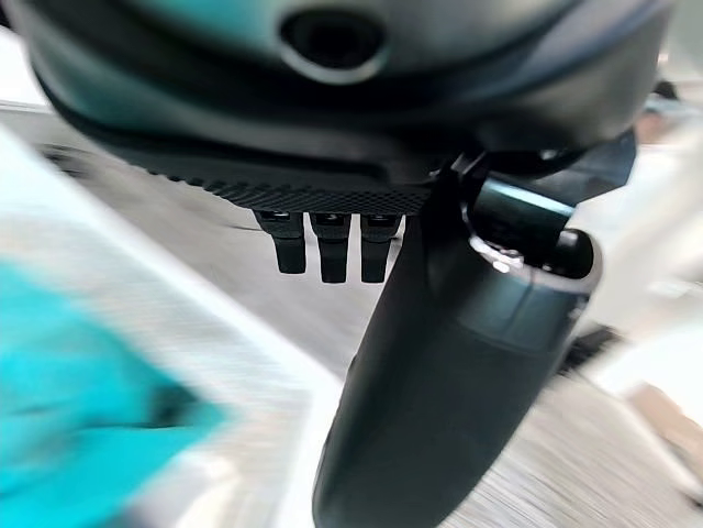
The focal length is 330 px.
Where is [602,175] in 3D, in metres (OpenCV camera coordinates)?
(0.043, -0.019, 0.062)

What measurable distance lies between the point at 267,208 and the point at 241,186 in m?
0.018

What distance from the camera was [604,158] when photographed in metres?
0.061

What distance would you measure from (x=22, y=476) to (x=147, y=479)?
1.97 inches

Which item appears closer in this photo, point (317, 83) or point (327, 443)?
point (317, 83)

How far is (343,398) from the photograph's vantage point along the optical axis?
10.1cm

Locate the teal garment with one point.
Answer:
(77, 441)

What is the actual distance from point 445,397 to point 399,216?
0.062m

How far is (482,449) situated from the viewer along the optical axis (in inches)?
3.07

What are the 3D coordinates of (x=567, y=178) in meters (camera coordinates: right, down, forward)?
(0.036, -0.018, 0.061)

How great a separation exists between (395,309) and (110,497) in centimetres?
17.3

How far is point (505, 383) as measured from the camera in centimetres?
6.7

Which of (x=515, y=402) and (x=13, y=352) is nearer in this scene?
(x=515, y=402)

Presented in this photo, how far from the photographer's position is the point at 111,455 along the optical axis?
0.160 m

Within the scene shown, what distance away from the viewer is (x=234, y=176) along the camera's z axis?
6.5 cm

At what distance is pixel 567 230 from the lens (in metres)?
0.073

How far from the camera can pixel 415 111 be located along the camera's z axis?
50 millimetres

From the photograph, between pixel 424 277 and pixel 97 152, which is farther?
pixel 97 152
